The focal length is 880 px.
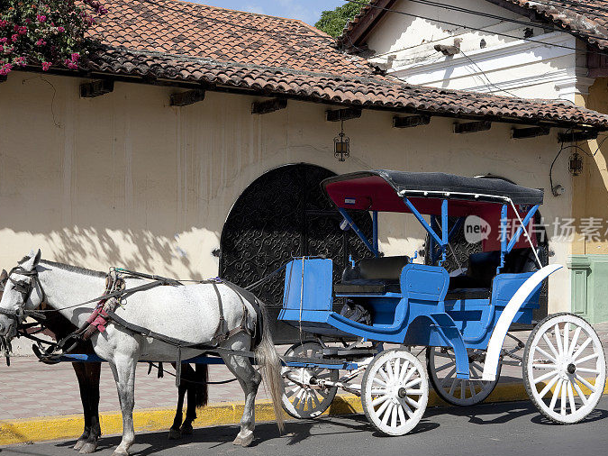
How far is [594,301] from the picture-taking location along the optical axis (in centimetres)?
1580

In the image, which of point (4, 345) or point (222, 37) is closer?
point (4, 345)

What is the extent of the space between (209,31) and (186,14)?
34.1 inches

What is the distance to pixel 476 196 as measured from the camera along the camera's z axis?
7677 millimetres

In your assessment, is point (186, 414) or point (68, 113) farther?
point (68, 113)

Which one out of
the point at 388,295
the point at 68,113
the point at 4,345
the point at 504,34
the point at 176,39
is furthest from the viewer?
the point at 504,34

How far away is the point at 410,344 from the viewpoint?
760cm

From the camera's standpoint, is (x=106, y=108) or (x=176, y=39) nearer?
(x=106, y=108)

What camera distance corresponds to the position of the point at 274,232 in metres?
13.0

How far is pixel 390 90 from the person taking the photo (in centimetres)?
1343

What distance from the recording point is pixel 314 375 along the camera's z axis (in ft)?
25.5

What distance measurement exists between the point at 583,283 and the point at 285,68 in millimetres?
6621

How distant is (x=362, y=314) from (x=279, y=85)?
5207mm

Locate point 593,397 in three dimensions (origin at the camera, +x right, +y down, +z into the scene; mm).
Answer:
(2561, 1504, 7788)

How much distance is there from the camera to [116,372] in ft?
20.7

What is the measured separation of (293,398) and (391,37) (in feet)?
44.6

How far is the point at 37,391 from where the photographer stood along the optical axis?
8707 mm

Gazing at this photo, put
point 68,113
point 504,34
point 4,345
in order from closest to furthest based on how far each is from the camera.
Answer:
1. point 4,345
2. point 68,113
3. point 504,34

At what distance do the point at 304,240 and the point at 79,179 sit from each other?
349cm

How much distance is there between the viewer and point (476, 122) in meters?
14.7

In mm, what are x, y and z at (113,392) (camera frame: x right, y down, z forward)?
(-1881, 1619, 8661)

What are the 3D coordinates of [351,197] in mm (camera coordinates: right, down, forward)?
(463, -293, 8540)

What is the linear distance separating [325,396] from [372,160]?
6753 millimetres
